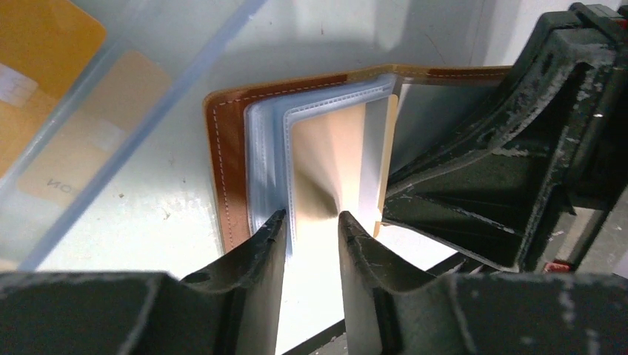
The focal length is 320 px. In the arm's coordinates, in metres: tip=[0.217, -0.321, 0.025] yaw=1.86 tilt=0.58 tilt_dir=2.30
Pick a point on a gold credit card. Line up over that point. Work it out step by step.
Gold credit card: pixel (53, 36)
Going straight down, the gripper lands at: (304, 208)
Offset right in the picture ≈ -0.067 m
Offset up in the picture ≈ 0.087 m
Picture right, in the arm's axes = (cos(yaw), sin(yaw)) = (cos(1.86), sin(1.86)) = (-0.285, 0.958)
Picture up, in the arm's axes = (-sin(yaw), cos(yaw)) = (-0.958, -0.285)
Move = offset right · picture right + offset up · picture up = -0.067 · (-0.285, 0.958) + 0.087 · (-0.958, -0.285) = (-0.064, -0.089) m
Target = tip + move = (0.217, -0.321) + (-0.064, -0.089) = (0.153, -0.410) m
Length of the move = √((-0.064)² + (-0.089)²) = 0.110 m
Already lined up (within 0.02 m)? 0.110 ≥ 0.02, so no
